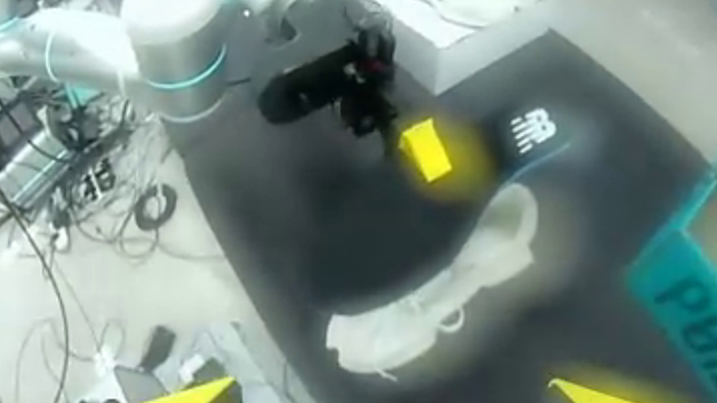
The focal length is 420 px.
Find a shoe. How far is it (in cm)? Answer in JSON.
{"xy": [433, 289], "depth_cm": 43.7}
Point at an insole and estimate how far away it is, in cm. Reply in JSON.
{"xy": [523, 133], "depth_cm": 31.3}
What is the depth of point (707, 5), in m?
1.998
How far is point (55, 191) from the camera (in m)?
1.484
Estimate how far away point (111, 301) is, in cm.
131.3
